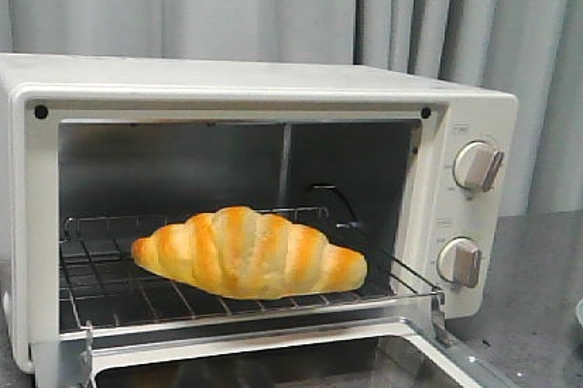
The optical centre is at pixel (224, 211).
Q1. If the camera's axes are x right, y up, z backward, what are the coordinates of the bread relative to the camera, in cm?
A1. [0.9, -2.6, -43.6]

